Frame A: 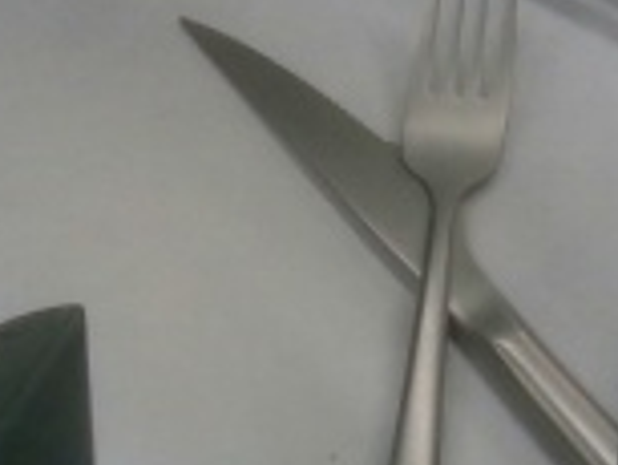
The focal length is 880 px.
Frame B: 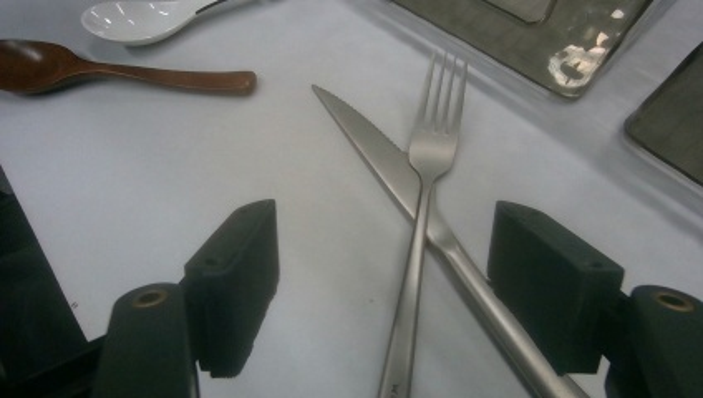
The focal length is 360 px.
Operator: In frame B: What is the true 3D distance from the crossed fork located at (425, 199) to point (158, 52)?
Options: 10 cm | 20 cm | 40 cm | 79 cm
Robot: 20 cm
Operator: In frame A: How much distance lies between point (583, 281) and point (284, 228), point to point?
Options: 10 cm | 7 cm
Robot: 7 cm
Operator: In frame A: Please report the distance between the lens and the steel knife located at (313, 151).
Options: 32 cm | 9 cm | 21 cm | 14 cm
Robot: 21 cm
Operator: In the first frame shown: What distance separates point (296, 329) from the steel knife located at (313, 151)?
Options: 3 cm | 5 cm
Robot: 5 cm
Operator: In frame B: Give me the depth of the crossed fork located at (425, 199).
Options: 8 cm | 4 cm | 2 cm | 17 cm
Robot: 17 cm
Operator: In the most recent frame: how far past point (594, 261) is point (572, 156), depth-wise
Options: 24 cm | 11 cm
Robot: 11 cm
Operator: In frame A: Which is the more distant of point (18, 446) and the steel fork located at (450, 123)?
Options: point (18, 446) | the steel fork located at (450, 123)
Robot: the steel fork located at (450, 123)
